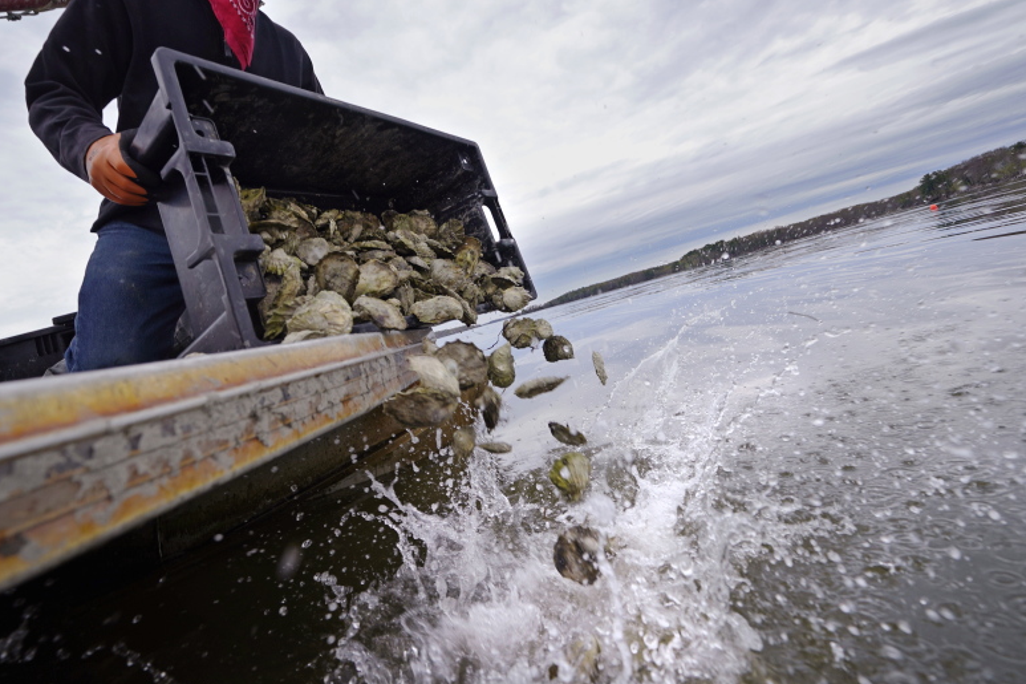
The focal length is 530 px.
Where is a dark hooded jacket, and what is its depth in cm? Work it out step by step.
Pixel: (125, 67)
Edges: (29, 112), (263, 13)
Span in pixels = √((263 - 29)² + (112 - 13)²) = 254 px
Actual span ≈ 47.6 cm
Distance = focal length × actual span / span in pixels = 530 × 47.6 / 254 = 99.3 cm
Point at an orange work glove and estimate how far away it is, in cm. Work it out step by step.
Pixel: (113, 173)
Edges: (94, 142), (133, 205)
Span in pixels = √((133 - 94)² + (205 - 142)²) = 74 px
Actual span ≈ 11.0 cm
Distance = focal length × actual span / span in pixels = 530 × 11.0 / 74 = 78.8 cm
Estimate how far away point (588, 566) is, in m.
0.620
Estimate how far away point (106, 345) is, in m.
0.895
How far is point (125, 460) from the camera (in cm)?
38.6
